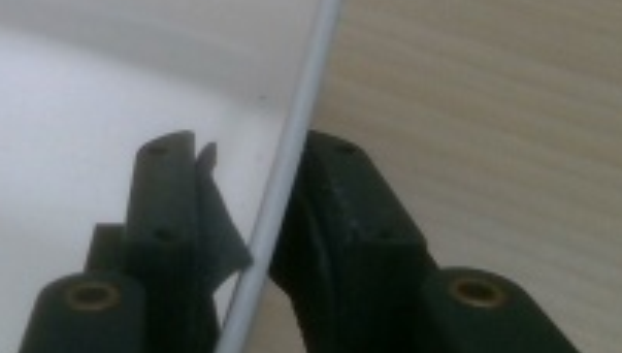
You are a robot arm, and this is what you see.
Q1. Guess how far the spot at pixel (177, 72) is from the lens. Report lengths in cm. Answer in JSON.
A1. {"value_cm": 23.9}

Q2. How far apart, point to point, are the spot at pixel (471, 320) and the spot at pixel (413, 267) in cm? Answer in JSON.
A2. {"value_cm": 0.9}

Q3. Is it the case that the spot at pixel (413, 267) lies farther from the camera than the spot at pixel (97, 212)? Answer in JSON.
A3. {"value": false}

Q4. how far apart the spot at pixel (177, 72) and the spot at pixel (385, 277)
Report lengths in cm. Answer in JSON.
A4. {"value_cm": 17.7}

